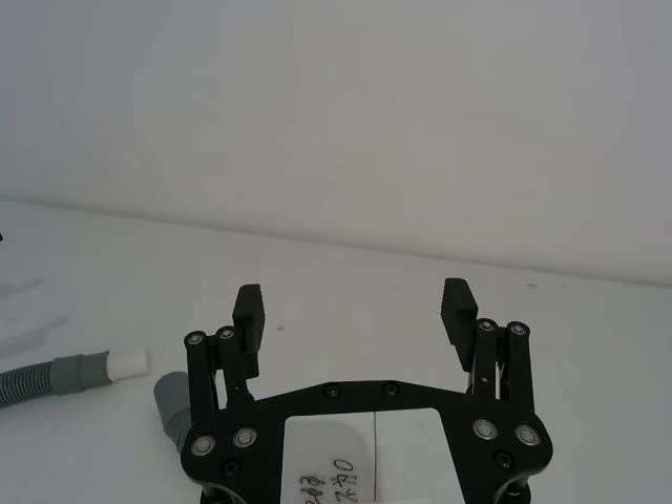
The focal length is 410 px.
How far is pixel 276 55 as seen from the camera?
0.380m

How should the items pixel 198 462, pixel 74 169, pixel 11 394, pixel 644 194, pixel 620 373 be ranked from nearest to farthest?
pixel 198 462
pixel 11 394
pixel 620 373
pixel 644 194
pixel 74 169

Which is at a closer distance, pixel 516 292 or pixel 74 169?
pixel 516 292

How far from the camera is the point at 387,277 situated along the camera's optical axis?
419 mm

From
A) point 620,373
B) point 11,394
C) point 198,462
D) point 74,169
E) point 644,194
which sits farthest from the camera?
point 74,169

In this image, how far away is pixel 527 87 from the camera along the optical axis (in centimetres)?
34.7

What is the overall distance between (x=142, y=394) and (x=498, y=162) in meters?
0.355

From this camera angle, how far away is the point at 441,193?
0.413 metres

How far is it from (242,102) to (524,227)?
310 millimetres

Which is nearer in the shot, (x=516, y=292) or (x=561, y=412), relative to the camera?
(x=561, y=412)

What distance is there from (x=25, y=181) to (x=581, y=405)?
64.9 centimetres

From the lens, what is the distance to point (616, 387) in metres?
0.316

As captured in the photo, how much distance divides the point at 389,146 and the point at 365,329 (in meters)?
0.176

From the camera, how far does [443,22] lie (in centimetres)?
33.8

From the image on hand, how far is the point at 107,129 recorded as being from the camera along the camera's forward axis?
1.526 ft

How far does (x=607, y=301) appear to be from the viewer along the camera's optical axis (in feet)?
1.320

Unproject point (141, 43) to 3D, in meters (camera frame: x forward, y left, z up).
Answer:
(0.405, 0.195, 0.207)

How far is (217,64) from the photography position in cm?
39.8

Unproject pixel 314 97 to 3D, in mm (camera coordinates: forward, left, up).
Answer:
(393, 23, 148)

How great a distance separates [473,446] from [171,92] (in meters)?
0.442

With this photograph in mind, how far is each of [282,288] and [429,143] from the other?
0.197 m

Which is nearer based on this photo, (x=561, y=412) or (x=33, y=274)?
(x=561, y=412)

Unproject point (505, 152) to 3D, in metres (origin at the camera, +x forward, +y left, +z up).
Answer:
(0.377, -0.154, 0.091)
